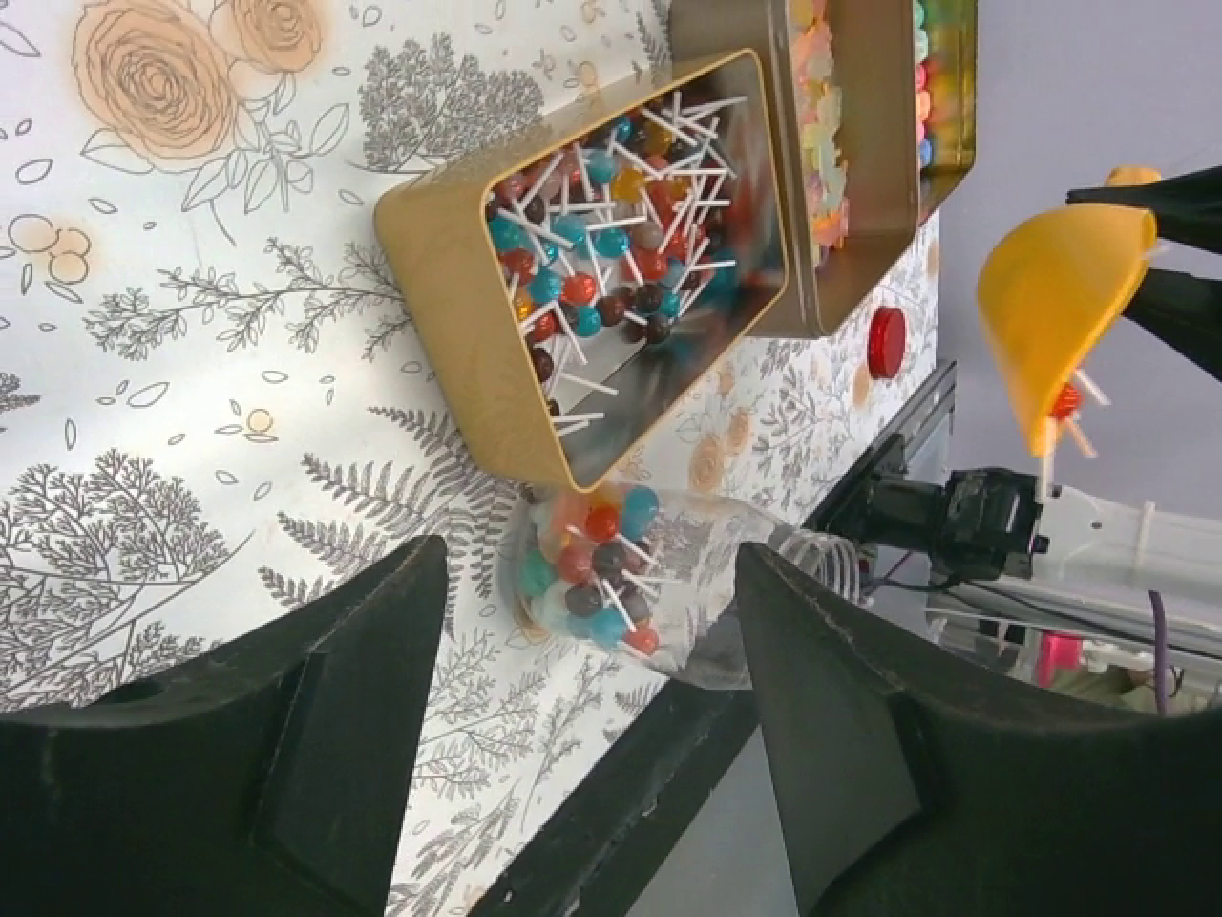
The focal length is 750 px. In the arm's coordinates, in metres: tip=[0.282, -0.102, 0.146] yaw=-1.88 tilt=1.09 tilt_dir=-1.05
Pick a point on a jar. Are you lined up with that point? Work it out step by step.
Jar: pixel (611, 583)
Spot straight below the gripper: (259, 482)
Offset right in the picture ≈ 0.113 m
Offset up in the picture ≈ -0.050 m
Picture right, in the arm's axes = (cos(yaw), sin(yaw)) = (cos(-1.88), sin(-1.88)) = (-0.304, -0.953)
Picture up, in the arm's axes = (-sin(yaw), cos(yaw)) = (0.953, -0.304)
Move = offset right · picture right + offset up · picture up = 0.113 · (-0.304, -0.953) + (-0.050) · (0.953, -0.304) = (-0.082, -0.092) m
Goal = tip + move = (0.282, -0.102) + (-0.082, -0.092) = (0.200, -0.194) m
Distance to move = √((-0.082)² + (-0.092)²) = 0.123 m
Lined up (within 0.02 m)? 0.123 ≥ 0.02, so no
